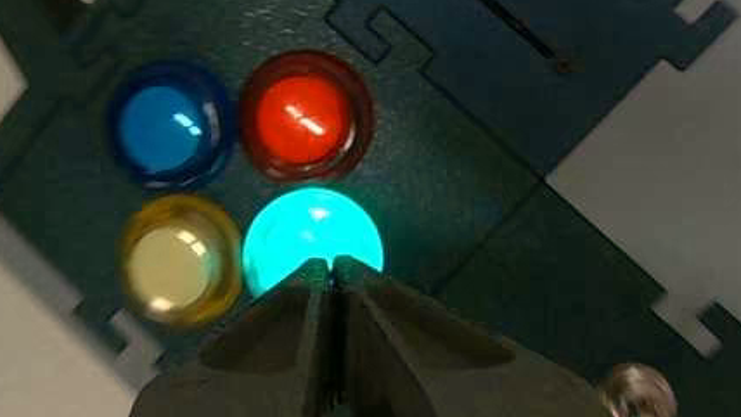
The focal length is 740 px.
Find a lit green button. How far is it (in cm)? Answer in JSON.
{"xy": [309, 232], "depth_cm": 17.1}
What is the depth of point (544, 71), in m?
0.164
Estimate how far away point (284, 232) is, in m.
0.172
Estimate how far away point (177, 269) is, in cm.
17.5
